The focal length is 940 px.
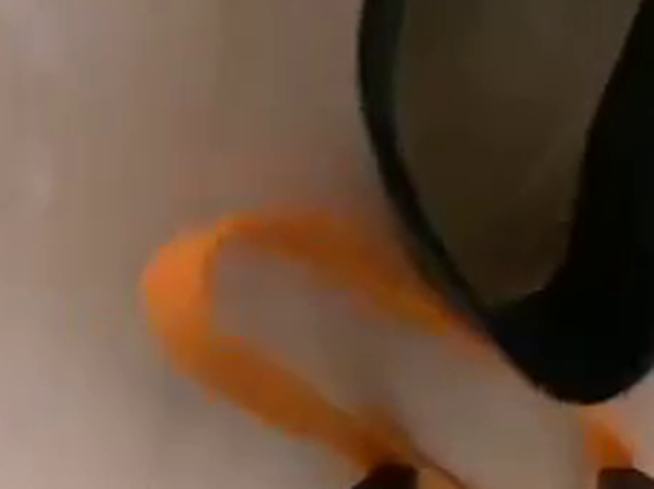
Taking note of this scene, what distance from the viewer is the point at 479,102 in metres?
0.084

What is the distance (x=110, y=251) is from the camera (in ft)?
0.284

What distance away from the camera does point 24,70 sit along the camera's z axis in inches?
3.11

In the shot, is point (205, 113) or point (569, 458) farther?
point (569, 458)

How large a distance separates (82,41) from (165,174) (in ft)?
0.041

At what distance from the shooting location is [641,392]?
10.1cm

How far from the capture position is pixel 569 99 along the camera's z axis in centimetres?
8.4

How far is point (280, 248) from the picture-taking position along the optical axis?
8.8 centimetres

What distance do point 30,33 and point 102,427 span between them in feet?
0.127

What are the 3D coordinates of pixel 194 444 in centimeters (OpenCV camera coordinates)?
(-1.4, 2.1, 9.7)

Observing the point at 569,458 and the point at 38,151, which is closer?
the point at 38,151

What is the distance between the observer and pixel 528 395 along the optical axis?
99mm

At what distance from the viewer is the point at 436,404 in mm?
98

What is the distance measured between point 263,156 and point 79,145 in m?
0.015

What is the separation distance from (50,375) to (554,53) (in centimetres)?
5.6

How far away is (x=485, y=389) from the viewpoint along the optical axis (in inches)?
3.85

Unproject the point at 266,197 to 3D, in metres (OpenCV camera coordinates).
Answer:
(-0.005, -0.004, 0.086)

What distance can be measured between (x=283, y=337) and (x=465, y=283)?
1.9cm

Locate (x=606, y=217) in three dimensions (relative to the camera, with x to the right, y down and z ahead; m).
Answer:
(0.026, -0.002, 0.084)
